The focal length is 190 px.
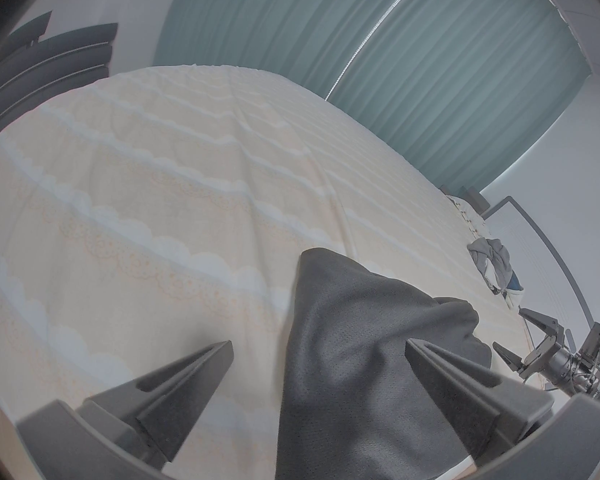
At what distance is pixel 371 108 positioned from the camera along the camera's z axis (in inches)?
47.98

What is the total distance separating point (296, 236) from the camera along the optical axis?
0.551 ft

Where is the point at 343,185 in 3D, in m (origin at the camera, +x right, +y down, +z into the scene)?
(0.066, -0.085, 0.283)

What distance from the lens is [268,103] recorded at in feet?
1.225

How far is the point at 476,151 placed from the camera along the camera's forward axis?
1.156 meters

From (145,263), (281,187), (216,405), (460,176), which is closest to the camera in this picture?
(216,405)

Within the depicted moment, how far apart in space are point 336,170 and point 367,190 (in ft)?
0.228

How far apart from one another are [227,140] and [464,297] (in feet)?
1.621

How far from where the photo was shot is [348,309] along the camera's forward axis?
5.01 inches

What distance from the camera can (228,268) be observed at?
119 mm

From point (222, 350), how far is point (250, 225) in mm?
93

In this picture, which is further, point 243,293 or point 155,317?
point 243,293

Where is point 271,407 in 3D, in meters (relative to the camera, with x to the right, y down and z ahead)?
(-0.018, 0.090, 0.079)

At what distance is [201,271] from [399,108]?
1680 mm

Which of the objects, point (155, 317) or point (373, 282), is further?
point (373, 282)

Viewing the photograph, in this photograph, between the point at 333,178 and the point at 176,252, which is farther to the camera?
the point at 333,178

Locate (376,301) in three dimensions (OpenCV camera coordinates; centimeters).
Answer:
(6.3, 5.1, 14.2)

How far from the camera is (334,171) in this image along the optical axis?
11.88 inches

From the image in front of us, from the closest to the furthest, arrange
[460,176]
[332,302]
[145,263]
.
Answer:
[145,263]
[332,302]
[460,176]

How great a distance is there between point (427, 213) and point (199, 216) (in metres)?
0.578

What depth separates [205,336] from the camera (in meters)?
0.089

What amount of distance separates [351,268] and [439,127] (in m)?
1.743

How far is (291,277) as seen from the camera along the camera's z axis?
13.9 centimetres
